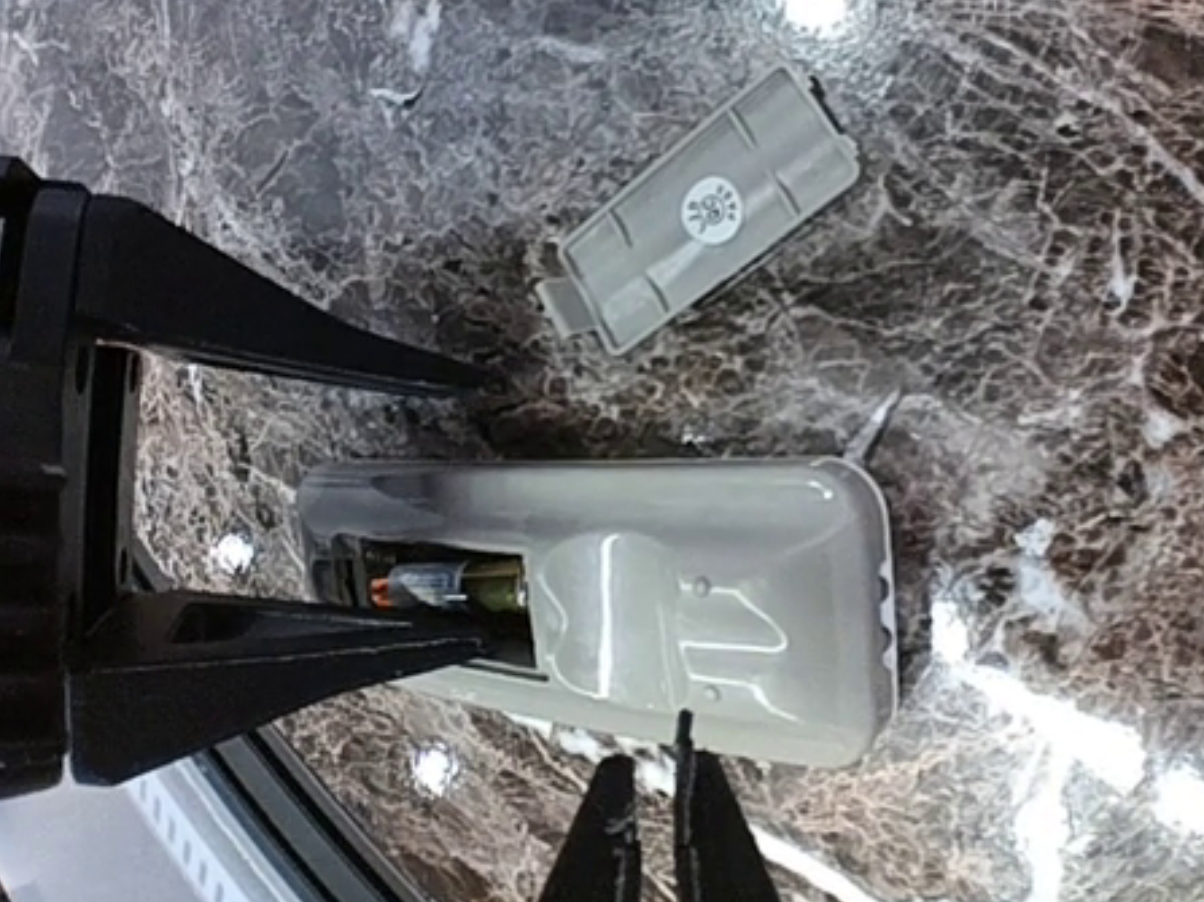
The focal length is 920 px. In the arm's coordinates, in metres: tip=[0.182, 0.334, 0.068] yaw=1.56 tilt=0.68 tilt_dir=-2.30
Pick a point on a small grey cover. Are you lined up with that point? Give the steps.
Small grey cover: at (766, 160)
Spot straight below the gripper: (797, 673)
Error right in the picture ≈ -0.013 m
Error up in the picture ≈ 0.077 m
Picture right, in the arm's axes = (cos(yaw), sin(yaw)) = (cos(1.56), sin(1.56)) = (0.011, 1.000)
Picture up, in the arm's axes = (-sin(yaw), cos(yaw)) = (-1.000, 0.011)
Move = error right · picture right + error up · picture up = -0.013 · (0.011, 1.000) + 0.077 · (-1.000, 0.011) = (-0.077, -0.012) m
New position = tip + move = (0.182, 0.334) + (-0.077, -0.012) = (0.105, 0.322) m
Distance to move = √((-0.077)² + (-0.012)²) = 0.078 m
Lined up (within 0.02 m)? 0.078 ≥ 0.02, so no
